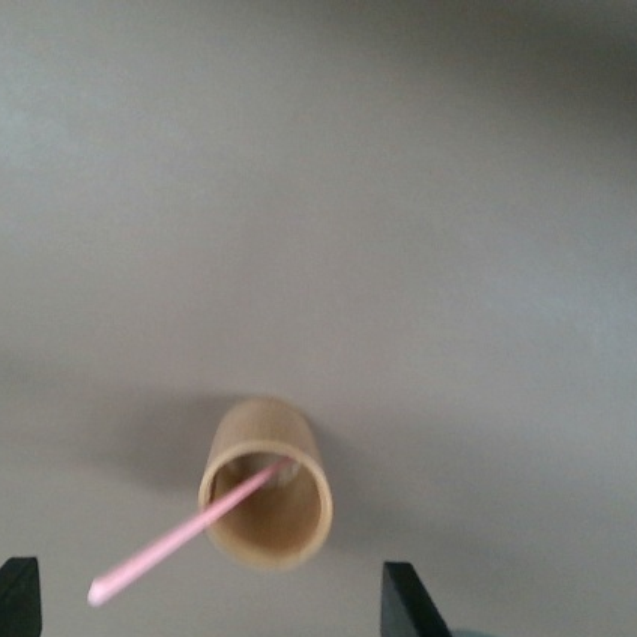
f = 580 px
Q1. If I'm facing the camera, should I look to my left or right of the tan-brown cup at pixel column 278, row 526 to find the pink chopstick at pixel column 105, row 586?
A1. Right.

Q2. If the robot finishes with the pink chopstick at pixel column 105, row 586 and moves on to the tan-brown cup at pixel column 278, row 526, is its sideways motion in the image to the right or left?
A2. Right.

